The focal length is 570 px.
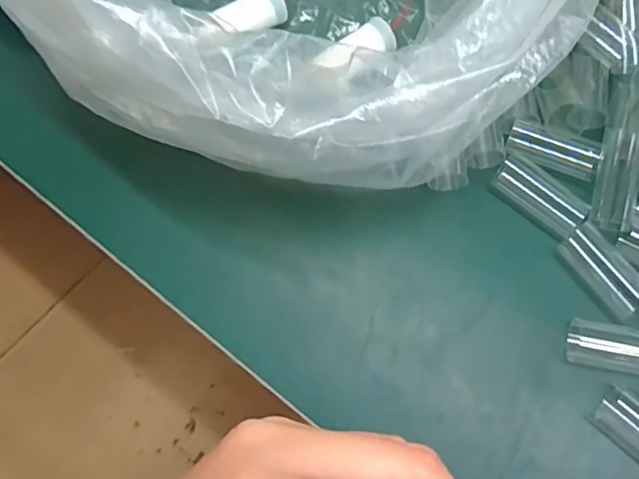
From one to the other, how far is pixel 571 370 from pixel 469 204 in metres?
0.096

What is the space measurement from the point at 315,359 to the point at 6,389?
99.8 centimetres

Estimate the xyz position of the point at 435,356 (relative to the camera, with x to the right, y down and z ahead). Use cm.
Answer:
(5.7, 5.6, 26.7)

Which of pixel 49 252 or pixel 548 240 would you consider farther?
pixel 49 252

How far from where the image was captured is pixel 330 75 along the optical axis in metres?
0.226

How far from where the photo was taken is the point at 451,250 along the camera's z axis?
282 millimetres

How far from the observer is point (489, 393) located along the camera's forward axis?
25.8 cm

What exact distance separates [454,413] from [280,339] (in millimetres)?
89

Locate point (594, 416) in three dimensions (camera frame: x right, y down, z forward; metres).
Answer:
(0.128, 0.083, 0.248)

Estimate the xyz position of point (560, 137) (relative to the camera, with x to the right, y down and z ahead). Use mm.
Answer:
(130, -55, 288)

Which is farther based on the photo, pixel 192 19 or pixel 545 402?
pixel 545 402

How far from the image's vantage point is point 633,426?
0.244 meters

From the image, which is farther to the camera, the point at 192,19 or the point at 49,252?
the point at 49,252

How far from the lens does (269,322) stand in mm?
284

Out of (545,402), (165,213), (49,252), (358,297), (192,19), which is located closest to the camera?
(192,19)

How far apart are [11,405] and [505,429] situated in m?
1.056

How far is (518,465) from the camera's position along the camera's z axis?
24.6 centimetres

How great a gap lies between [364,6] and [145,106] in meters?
0.148

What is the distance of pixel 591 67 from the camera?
0.287m

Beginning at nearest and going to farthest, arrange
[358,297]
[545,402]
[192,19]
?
[192,19] → [545,402] → [358,297]

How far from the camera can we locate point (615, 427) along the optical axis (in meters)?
0.246

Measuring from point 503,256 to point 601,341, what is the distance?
62 mm

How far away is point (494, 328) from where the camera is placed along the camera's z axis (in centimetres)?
26.8
